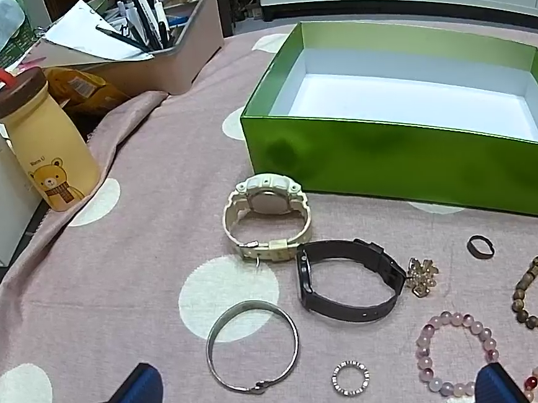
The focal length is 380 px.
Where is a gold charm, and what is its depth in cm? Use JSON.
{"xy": [420, 275], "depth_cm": 24.5}
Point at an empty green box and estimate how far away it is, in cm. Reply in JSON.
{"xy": [416, 162], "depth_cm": 26.6}
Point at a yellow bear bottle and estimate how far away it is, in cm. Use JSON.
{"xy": [48, 150], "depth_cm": 27.9}
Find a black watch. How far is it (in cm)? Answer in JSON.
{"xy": [348, 281], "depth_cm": 26.2}
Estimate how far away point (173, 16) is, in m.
0.441
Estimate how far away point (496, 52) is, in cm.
35.2
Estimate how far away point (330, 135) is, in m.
0.260
